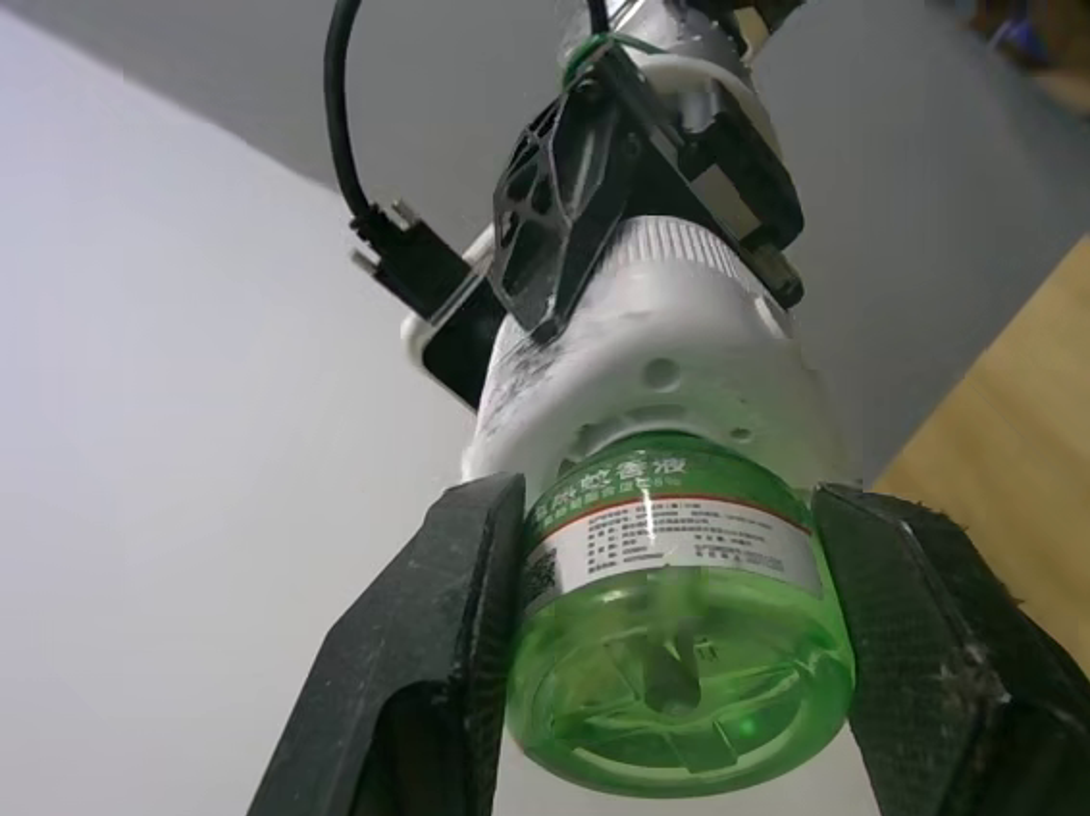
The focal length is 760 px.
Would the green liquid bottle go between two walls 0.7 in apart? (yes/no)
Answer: No
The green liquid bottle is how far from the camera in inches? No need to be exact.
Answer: 3 in
